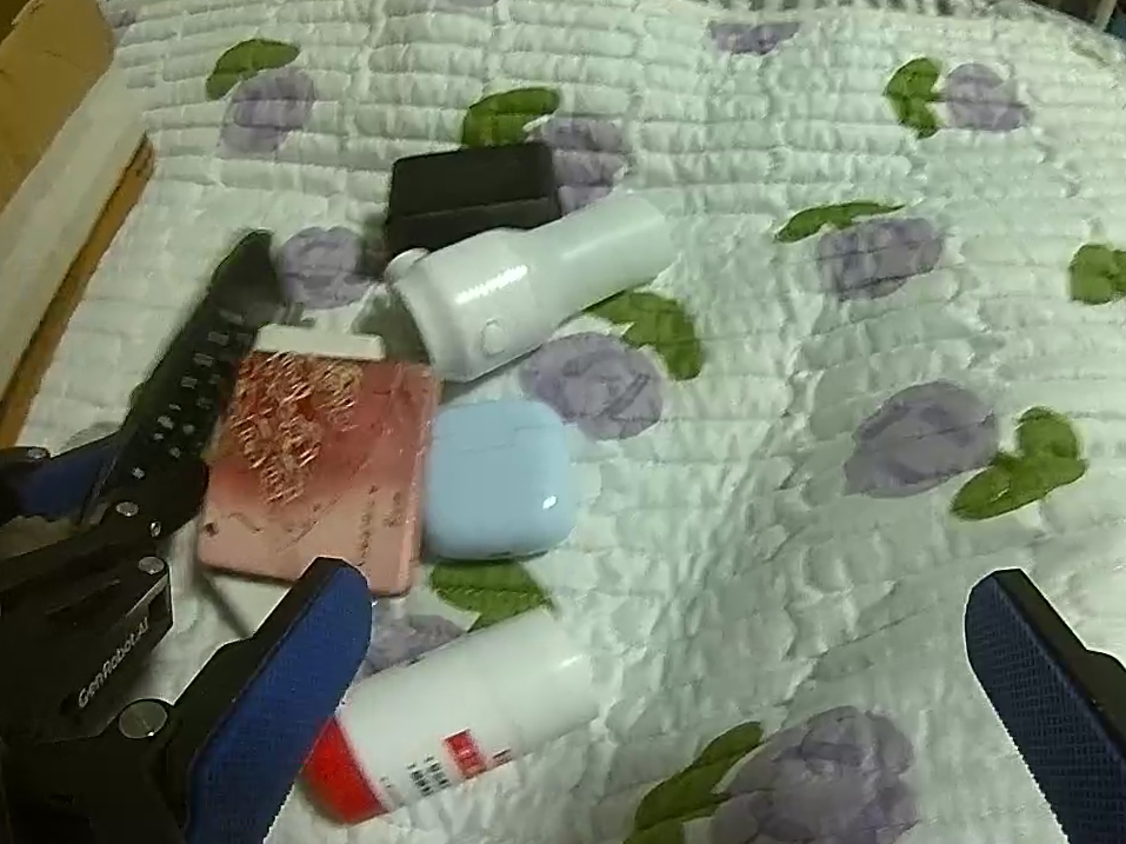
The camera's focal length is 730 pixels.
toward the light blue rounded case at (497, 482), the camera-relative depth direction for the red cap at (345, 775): farther
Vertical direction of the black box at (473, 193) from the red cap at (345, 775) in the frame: up
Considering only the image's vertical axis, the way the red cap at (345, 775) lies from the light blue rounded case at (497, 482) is down.
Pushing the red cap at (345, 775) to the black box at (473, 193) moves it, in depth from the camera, farther
